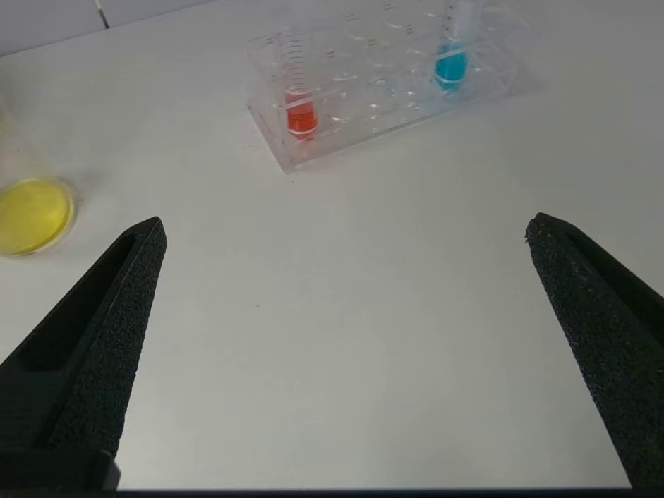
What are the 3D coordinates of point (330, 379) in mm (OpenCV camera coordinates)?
(-1, 90, 316)

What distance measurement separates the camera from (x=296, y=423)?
301 mm

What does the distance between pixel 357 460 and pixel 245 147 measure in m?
0.274

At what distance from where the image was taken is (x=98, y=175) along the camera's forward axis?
0.385 m

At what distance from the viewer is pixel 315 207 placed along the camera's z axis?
1.260ft

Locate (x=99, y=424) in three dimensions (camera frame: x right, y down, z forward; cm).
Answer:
(-4.1, 3.1, 7.8)

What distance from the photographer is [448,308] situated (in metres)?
0.347

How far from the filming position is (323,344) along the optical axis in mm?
328

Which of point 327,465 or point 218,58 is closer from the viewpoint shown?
point 327,465

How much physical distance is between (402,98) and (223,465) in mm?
357

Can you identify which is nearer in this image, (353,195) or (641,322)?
(641,322)

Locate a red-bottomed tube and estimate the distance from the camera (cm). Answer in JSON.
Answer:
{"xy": [300, 115], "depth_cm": 37.1}

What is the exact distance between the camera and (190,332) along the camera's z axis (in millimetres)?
325

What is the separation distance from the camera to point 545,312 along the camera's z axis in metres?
0.350

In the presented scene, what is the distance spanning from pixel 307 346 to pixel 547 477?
17.5 centimetres

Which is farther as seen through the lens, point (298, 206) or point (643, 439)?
point (298, 206)

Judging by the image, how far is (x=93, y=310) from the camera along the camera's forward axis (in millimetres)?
84

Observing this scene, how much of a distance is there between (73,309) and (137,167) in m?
0.344
